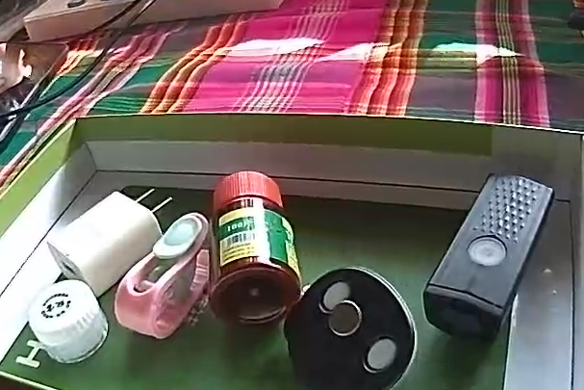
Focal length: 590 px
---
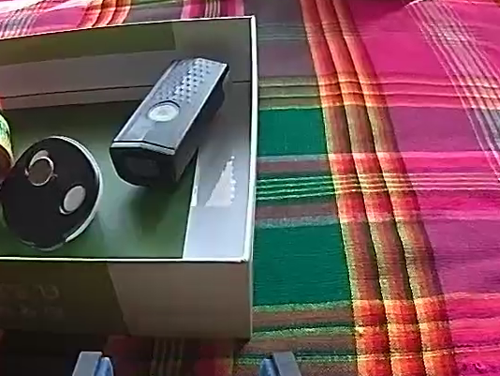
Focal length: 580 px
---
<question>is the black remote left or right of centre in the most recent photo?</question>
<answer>left</answer>
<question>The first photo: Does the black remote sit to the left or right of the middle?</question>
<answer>right</answer>
